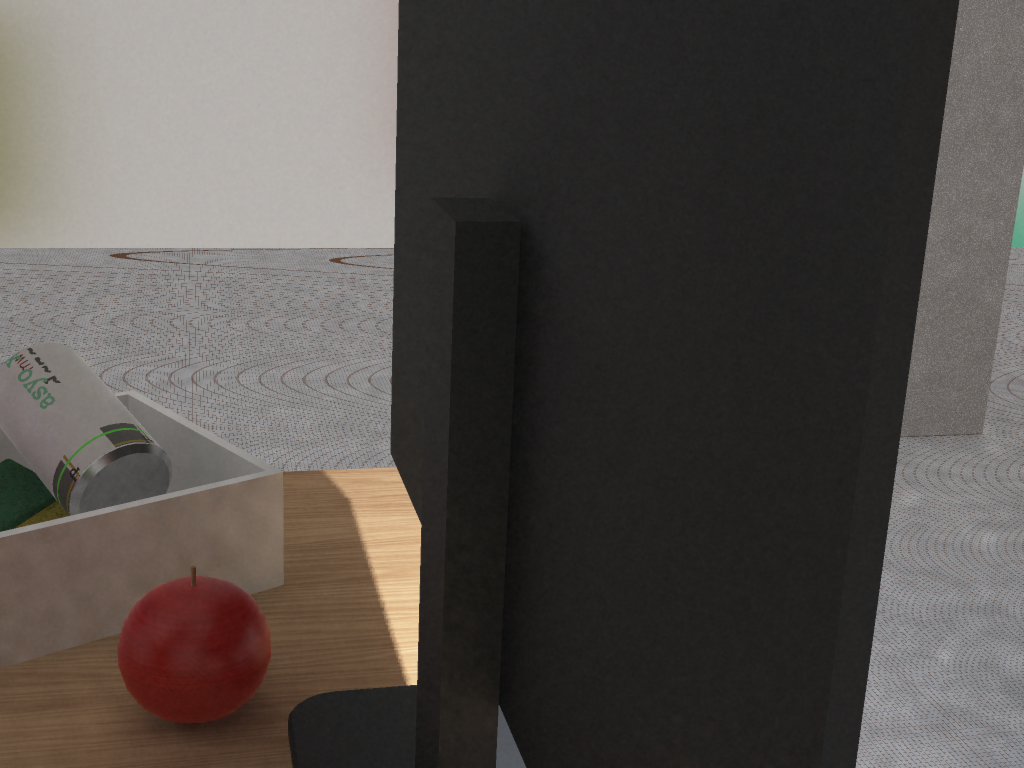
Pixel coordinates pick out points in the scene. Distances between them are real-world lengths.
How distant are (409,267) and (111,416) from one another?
201 mm

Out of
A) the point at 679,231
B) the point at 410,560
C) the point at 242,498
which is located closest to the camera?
the point at 679,231

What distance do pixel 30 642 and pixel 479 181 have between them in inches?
14.53

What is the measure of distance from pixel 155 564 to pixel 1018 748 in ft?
5.165

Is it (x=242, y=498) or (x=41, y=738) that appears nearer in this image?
(x=41, y=738)

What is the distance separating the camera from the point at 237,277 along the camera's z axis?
4692 millimetres

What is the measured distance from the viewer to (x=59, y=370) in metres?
0.820

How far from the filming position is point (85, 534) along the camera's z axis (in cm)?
73.3

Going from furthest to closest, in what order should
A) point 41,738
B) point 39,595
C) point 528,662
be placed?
point 39,595 → point 41,738 → point 528,662

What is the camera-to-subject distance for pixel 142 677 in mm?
646

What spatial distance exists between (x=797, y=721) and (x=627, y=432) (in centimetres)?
12.4

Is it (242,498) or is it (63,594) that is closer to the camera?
(63,594)

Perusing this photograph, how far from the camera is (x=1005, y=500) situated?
2.922 m

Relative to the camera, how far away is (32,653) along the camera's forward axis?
73.0cm

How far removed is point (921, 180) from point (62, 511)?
697 mm

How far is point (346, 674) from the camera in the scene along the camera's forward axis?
730 millimetres

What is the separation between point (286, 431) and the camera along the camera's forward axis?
3.150m

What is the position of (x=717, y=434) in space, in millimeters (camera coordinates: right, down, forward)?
(50, 12, 323)

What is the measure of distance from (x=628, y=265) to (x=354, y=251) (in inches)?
193.01

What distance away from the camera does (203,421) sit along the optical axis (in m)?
3.193

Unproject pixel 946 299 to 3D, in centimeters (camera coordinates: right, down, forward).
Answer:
(104.7, -20.4, 322.0)

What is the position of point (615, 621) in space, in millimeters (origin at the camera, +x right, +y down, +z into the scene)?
(31, 72, 406)

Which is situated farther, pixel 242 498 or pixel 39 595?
pixel 242 498
